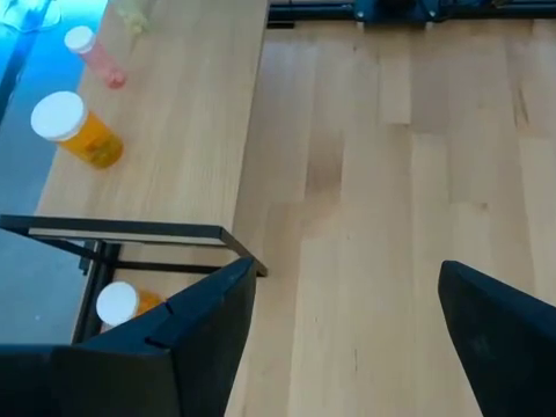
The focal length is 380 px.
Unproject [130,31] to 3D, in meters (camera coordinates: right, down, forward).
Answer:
(-0.171, -0.206, 0.454)

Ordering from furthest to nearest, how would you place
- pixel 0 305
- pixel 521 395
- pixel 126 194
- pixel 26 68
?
pixel 26 68 > pixel 0 305 > pixel 126 194 > pixel 521 395

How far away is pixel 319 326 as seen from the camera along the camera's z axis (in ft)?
1.438

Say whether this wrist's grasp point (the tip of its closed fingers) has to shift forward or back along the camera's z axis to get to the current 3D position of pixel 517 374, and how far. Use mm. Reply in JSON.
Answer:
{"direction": "back", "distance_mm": 41}

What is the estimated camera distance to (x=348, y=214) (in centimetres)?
48.2

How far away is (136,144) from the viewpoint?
395mm

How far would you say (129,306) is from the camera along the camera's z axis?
1.371 feet

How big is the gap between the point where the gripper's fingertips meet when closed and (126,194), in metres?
0.315

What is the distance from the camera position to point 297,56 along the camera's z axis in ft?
1.930

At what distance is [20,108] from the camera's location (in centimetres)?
176.5

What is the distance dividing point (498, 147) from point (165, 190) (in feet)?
1.392

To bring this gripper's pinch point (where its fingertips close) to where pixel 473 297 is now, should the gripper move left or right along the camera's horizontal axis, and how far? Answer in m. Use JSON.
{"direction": "right", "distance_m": 0.024}

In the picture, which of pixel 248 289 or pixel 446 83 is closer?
pixel 248 289

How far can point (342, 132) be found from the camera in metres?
0.527

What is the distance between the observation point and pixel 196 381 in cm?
6.8

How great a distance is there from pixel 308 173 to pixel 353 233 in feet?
0.345

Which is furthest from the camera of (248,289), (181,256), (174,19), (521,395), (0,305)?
(0,305)

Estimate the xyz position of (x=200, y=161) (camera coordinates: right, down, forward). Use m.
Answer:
(-0.074, -0.045, 0.373)

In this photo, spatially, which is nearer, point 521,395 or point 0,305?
point 521,395

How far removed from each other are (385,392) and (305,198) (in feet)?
0.824

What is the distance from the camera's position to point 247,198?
0.514 metres

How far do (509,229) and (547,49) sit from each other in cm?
30.1

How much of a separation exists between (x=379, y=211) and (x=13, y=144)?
5.786 feet

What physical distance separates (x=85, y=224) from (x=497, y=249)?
0.443 meters

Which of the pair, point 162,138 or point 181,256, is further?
point 181,256

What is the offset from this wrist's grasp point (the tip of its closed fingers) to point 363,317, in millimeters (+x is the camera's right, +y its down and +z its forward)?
(80, 109, 325)

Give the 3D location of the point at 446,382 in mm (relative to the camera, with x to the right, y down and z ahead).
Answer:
(185, 192, 392)
